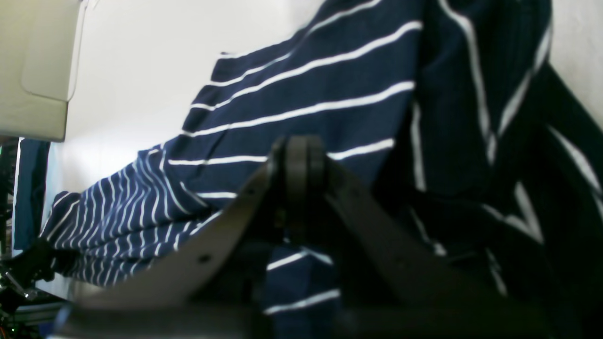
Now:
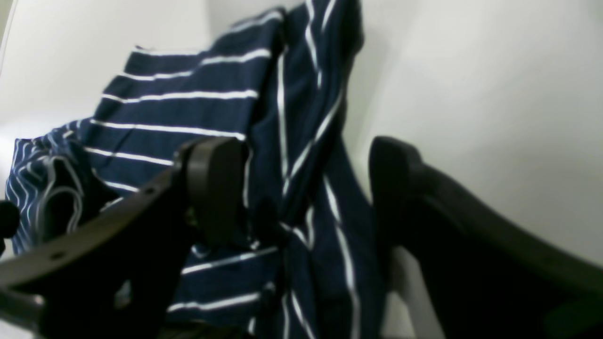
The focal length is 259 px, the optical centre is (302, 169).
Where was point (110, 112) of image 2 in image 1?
[198, 122]
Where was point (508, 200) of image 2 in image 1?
out of view
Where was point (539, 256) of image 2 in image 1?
on the gripper
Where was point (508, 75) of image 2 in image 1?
out of view
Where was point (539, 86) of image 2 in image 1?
out of view
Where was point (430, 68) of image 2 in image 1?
out of view
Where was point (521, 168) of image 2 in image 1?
out of view
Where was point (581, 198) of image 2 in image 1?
out of view
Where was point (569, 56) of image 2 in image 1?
out of view
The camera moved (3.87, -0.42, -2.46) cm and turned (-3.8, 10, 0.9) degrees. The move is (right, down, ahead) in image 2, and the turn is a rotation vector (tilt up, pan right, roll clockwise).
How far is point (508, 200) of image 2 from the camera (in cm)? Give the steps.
Match in image 1: out of view, so can't triangulate
Depth by eye ≈ 12.2 cm
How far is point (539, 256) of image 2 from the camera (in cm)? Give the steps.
Match in image 1: it moves with the camera, so can't triangulate
Depth by eye ≈ 5.1 cm
